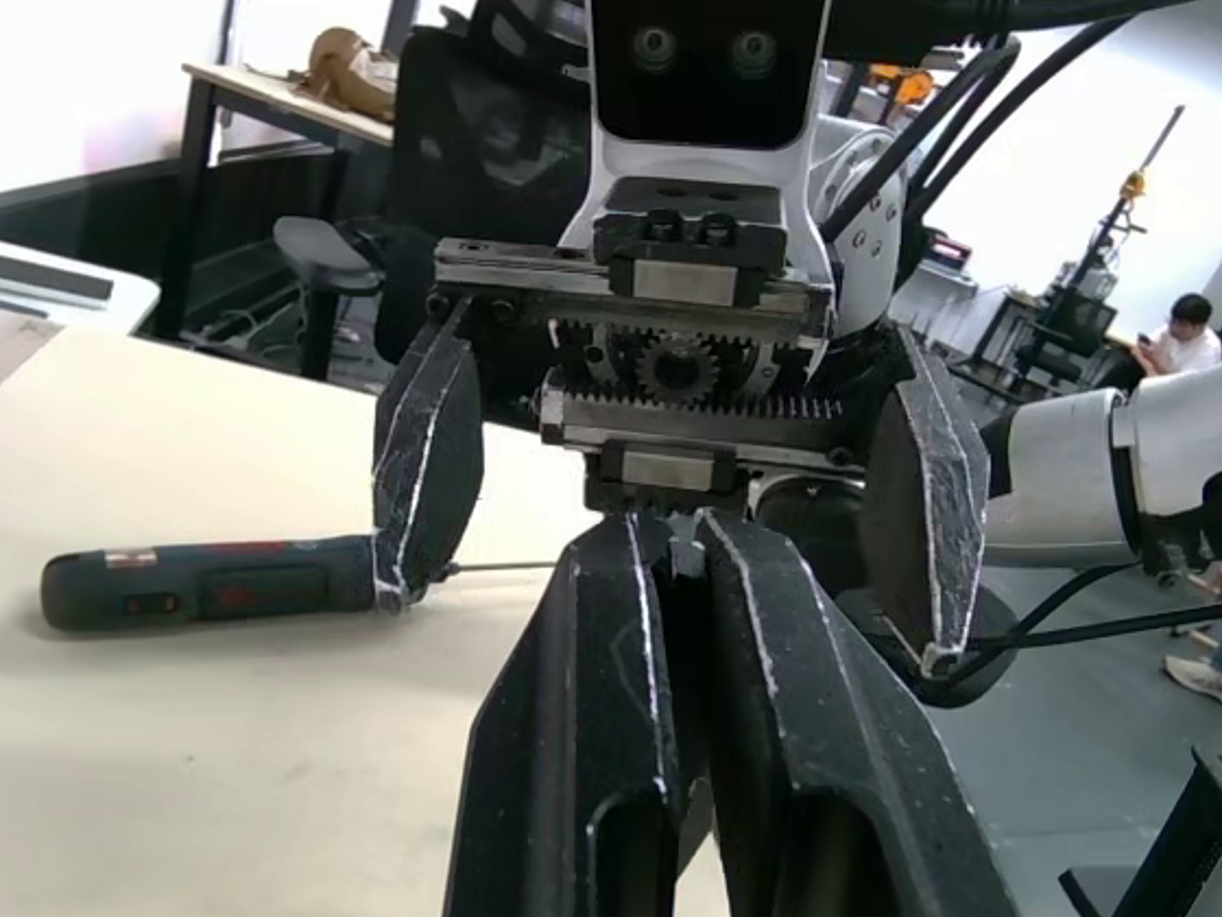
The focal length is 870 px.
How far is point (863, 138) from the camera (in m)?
0.233
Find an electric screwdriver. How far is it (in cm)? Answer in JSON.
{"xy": [208, 584], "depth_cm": 38.5}
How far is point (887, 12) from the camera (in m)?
0.146
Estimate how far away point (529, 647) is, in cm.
7.1
